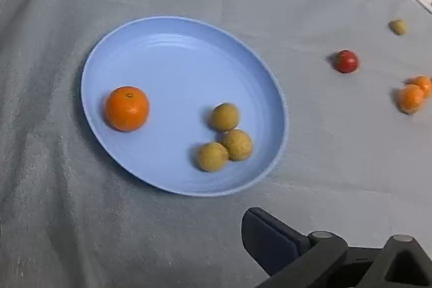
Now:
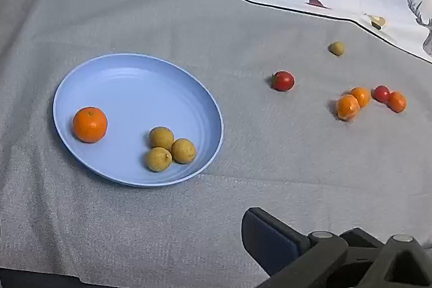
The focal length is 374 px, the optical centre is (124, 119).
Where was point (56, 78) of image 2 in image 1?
[84, 44]
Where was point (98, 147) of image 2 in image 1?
[137, 138]
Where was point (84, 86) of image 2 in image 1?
[120, 55]
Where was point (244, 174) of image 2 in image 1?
[306, 177]
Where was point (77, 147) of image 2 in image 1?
[111, 138]
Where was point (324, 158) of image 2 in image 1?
[388, 159]
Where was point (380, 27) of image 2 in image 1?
out of view
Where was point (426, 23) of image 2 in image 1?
out of view
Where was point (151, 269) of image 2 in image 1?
out of view
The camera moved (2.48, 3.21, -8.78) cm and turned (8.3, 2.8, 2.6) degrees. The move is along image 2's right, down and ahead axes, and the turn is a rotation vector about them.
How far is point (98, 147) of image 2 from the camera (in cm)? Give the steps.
In image 1: (137, 138)
Lens distortion: small
Corrected for the turn = (137, 138) rotated by (-8.3, -2.8, -2.6) degrees = (121, 193)
Parallax in y = 193 - 147 = 46 px
Pixels from centre = 193 - 119 = 74 px
Depth = (focal length * move down - pixels from centre * move ahead) / parallax = (374 * 3.21 - 74 * (-8.78)) / 46 = (1200.54 - (-649.72)) / 46 = 1850.26 / 46 = 40.2 cm
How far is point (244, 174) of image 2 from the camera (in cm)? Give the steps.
In image 1: (306, 177)
Lens distortion: too large to triangulate
Depth by eye: about 41.5 cm
